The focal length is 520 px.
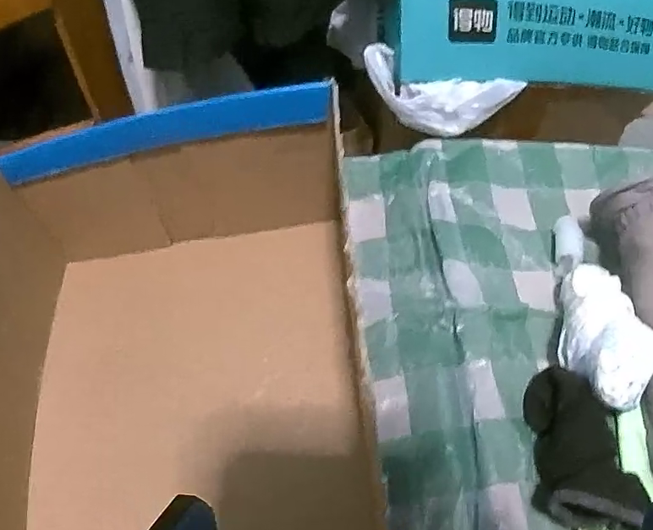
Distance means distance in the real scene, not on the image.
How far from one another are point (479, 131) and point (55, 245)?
0.475m

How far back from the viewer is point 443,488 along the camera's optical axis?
233mm

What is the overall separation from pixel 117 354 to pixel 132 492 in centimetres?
9.2

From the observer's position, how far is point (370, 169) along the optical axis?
1.210 feet

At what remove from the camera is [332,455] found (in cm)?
26.0

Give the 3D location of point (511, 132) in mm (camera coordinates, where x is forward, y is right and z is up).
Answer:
(599, 220, 170)

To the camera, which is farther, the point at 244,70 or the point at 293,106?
the point at 244,70

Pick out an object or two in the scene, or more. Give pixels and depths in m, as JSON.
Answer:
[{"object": "teal box", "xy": [539, 26], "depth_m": 0.487}, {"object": "empty cardboard box", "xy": [192, 390], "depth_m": 0.295}, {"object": "black sock", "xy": [577, 449], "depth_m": 0.213}]

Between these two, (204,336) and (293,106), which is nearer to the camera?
(293,106)

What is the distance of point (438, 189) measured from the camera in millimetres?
342

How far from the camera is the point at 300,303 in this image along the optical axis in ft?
1.053

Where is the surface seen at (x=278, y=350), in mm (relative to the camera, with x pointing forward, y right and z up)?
(303, -29, -49)

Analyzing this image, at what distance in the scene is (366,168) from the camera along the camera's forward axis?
1.213ft

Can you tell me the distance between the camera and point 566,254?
12.02 inches

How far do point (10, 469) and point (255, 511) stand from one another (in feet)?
0.527

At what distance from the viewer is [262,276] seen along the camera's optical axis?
1.107 ft

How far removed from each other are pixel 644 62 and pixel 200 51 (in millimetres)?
511

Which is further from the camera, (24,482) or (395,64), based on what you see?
(395,64)
